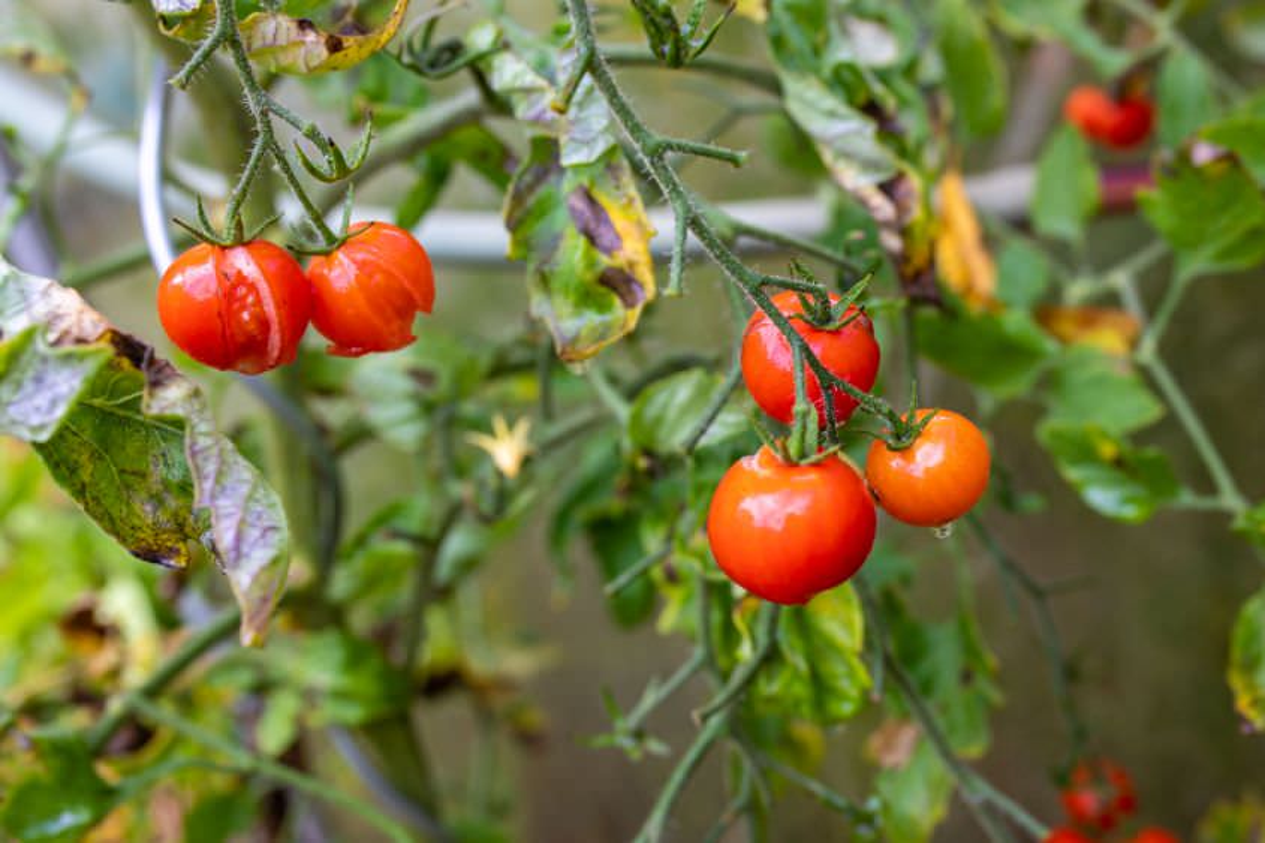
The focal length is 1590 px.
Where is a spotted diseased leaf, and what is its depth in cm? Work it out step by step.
Location: (580, 247)
Endpoints: (553, 140), (604, 346)
Apparent size = sqrt((604 - 553)^2 + (346 - 140)^2) = 212 px
Actual size: about 4.3 cm
Distance = focal length * actual size / apparent size = 1590 * 4.3 / 212 = 32.2 cm
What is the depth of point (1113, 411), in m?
0.464
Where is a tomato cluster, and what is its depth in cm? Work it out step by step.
Location: (827, 490)
Endpoints: (788, 604), (869, 319)
Apparent size = sqrt((869 - 788)^2 + (604 - 319)^2) = 296 px
Actual size: about 5.4 cm
Distance = focal length * actual size / apparent size = 1590 * 5.4 / 296 = 29.0 cm
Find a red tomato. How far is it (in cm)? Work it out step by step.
Location: (789, 526)
Endpoints: (707, 527), (873, 524)
Apparent size = sqrt((873 - 707)^2 + (527 - 524)^2) = 166 px
Actual size: about 3.0 cm
Distance = focal length * actual size / apparent size = 1590 * 3.0 / 166 = 28.7 cm
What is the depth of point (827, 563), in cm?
28.4
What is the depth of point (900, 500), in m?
0.291
